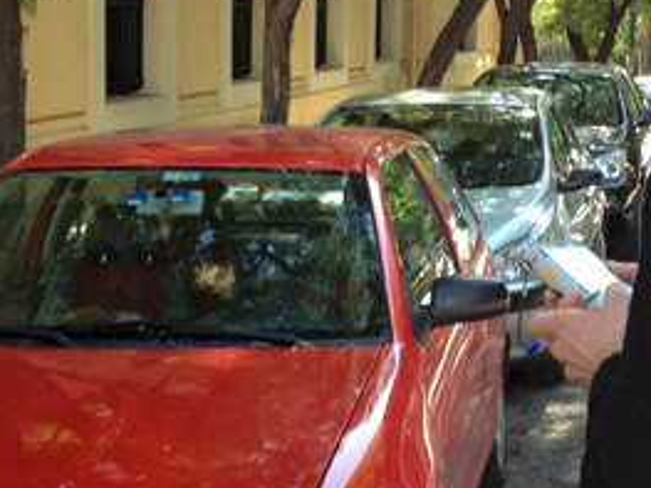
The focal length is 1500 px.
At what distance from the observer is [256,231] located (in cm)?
462

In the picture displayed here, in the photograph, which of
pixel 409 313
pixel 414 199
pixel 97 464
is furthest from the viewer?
pixel 414 199

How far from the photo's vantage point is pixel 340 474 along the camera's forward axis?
336 cm

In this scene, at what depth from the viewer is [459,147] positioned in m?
9.48

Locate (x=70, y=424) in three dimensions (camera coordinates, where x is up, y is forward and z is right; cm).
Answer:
(-43, 361, -61)

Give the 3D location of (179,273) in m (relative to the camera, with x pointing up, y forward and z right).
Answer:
(-0.09, 4.48, -0.43)

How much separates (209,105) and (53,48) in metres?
4.32

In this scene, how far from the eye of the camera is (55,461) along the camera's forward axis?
3.41m

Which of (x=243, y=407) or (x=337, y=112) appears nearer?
(x=243, y=407)

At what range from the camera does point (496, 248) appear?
25.3ft

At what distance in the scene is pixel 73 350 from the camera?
4.13m

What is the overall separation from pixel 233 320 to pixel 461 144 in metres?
5.40

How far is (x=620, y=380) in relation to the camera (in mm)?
1457

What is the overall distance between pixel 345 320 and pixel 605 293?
2.57m

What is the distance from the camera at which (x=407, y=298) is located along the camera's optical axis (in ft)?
14.5

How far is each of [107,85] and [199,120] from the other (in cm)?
214

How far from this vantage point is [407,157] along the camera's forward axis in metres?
5.58

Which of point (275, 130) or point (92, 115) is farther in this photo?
point (92, 115)

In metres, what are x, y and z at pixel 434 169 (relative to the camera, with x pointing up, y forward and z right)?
(0.30, 6.05, 0.44)

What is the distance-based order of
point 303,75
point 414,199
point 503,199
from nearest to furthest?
1. point 414,199
2. point 503,199
3. point 303,75

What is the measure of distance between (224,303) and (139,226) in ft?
1.50

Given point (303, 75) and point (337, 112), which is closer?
point (337, 112)

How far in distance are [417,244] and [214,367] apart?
1.26 metres
